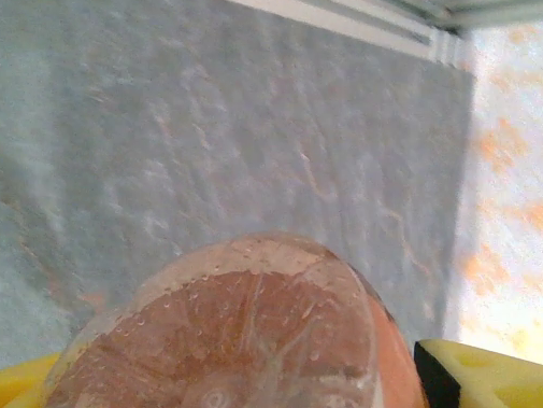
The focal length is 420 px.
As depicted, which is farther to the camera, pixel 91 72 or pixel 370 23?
pixel 370 23

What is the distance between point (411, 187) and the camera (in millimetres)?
425

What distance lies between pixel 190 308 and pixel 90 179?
16.1 centimetres

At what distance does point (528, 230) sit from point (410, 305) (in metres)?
0.15

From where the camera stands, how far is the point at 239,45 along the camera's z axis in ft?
0.85

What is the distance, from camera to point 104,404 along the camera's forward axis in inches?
2.57

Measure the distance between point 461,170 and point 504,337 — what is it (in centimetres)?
19.7

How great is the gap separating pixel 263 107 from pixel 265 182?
51 millimetres

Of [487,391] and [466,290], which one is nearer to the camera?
[487,391]

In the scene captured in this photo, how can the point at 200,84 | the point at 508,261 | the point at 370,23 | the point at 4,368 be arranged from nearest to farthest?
the point at 4,368 < the point at 200,84 < the point at 370,23 < the point at 508,261

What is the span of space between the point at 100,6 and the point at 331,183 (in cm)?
20.7

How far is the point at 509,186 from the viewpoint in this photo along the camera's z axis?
0.47 metres

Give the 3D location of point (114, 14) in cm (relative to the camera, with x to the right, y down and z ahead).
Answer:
(-7.8, -9.4, 20.7)

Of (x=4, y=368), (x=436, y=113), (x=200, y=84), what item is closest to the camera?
(x=4, y=368)

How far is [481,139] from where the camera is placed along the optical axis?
1.597 feet

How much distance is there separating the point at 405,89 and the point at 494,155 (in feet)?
0.53

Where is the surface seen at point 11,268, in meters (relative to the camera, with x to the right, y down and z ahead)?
(-0.121, 0.030, 0.194)

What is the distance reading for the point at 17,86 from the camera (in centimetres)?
18.4

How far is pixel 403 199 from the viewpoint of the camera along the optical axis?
1.375 ft

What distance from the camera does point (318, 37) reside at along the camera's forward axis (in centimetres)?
30.4

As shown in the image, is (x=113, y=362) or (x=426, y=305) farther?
(x=426, y=305)

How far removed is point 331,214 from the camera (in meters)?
0.35

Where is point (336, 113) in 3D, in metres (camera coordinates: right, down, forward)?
(0.050, -0.071, 0.330)
